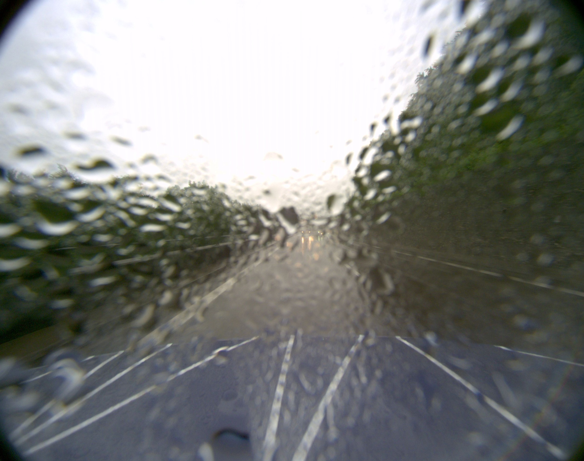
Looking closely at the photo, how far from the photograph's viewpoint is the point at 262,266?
9409 mm

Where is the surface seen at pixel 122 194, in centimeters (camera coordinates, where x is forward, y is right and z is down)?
(1770, -1473, -330)

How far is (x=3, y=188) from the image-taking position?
17871 mm

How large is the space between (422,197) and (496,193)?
569 cm

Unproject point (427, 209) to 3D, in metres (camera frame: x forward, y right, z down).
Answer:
(13.04, 8.56, -1.49)

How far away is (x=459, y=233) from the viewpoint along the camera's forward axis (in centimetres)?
983

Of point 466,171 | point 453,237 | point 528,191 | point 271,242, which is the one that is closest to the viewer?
point 528,191

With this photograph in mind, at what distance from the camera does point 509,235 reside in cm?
752

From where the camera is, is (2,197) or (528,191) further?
(2,197)

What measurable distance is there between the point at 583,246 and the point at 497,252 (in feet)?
7.64

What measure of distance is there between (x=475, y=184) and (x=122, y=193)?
2536 centimetres

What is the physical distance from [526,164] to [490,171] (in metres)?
1.46

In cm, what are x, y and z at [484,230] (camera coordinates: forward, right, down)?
(859, 800, -11)

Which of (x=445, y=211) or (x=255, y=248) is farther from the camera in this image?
(x=255, y=248)

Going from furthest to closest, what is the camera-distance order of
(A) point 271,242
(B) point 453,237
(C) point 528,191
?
(A) point 271,242
(B) point 453,237
(C) point 528,191

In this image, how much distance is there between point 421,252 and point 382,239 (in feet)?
22.6

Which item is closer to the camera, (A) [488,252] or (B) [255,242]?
(A) [488,252]

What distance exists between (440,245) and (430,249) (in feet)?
2.71

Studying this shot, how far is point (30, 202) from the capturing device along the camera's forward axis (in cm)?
1754

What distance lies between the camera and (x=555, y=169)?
6.66 meters

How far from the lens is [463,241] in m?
9.51

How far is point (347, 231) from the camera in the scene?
3613 cm

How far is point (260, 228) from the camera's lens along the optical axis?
5855 cm
